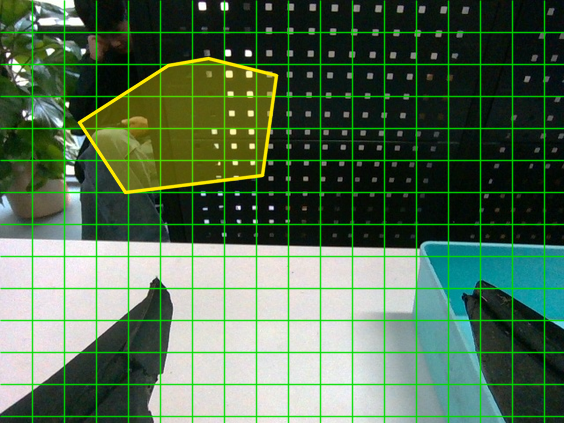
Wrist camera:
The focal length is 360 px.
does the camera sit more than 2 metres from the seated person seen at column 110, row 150 Nope.
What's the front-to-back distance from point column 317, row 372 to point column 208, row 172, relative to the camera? About 0.388 metres.
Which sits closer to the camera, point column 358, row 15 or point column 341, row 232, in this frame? Point column 358, row 15.
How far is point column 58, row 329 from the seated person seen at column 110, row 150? About 0.721 metres.
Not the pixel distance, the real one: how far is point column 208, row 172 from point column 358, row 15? About 0.408 metres.
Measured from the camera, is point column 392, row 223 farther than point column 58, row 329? Yep.
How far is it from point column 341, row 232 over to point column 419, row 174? About 0.214 metres.
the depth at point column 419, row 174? About 0.761 metres.
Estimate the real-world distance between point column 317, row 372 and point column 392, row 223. About 0.526 metres.
